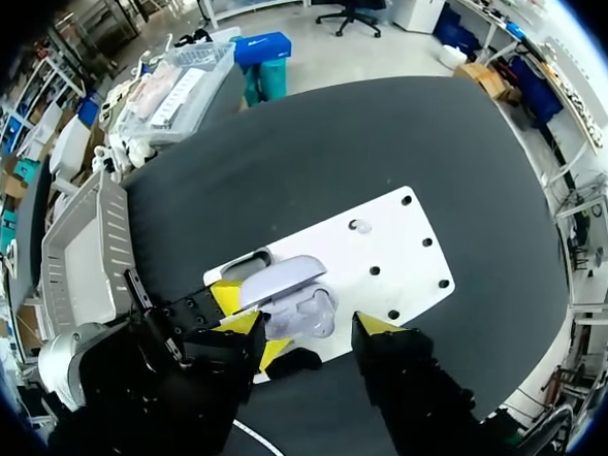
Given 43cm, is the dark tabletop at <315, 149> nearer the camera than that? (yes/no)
Yes.

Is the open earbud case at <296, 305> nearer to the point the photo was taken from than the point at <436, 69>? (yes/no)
Yes.

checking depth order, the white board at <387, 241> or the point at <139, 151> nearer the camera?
The white board at <387, 241>.

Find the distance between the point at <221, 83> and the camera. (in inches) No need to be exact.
~20in.

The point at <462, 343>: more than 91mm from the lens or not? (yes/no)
Yes.

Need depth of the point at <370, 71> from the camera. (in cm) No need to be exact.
~128cm.

